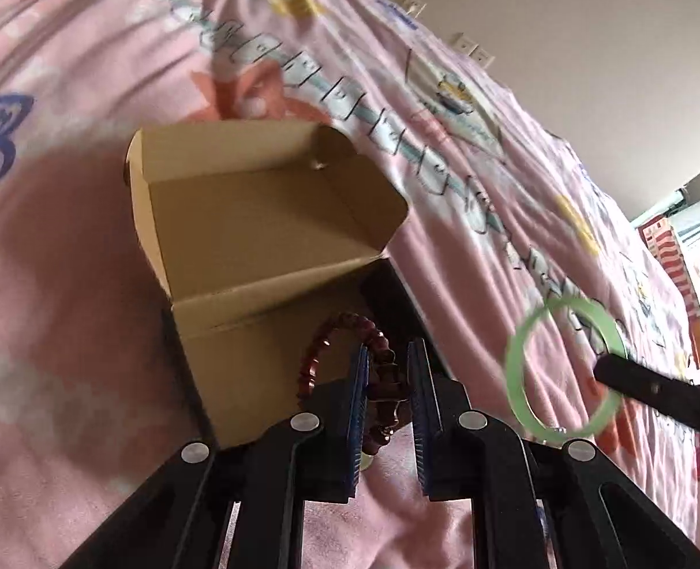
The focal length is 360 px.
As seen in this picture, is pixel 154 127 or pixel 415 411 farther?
pixel 154 127

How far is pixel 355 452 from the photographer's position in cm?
7.6

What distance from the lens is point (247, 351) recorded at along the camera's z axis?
0.680 feet

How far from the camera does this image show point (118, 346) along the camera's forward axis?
16.9cm

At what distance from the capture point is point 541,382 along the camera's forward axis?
285mm

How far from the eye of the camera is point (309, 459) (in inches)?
2.97

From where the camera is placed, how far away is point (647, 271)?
61.6 centimetres

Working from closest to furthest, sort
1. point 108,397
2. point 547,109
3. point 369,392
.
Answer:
point 369,392, point 108,397, point 547,109

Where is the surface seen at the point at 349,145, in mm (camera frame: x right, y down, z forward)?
(-2, -112, 271)

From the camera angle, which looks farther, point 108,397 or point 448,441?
point 108,397

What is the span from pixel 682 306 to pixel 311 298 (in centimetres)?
103.3

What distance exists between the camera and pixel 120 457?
0.471 ft

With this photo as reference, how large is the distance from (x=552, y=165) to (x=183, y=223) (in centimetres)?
61.3

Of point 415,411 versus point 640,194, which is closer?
point 415,411

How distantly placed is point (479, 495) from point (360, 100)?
379 mm

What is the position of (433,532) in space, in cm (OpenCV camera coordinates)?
(5.3, 17.6, 20.1)

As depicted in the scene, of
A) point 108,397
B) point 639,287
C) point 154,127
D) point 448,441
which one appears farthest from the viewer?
point 639,287

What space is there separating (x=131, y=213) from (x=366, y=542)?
25.9 centimetres

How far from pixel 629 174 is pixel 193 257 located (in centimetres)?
193.8

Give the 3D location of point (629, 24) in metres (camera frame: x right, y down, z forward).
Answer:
(1.178, -1.127, 0.843)

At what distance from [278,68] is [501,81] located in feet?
4.621

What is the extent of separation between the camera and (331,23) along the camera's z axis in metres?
0.427

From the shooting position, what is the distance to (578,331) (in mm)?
361
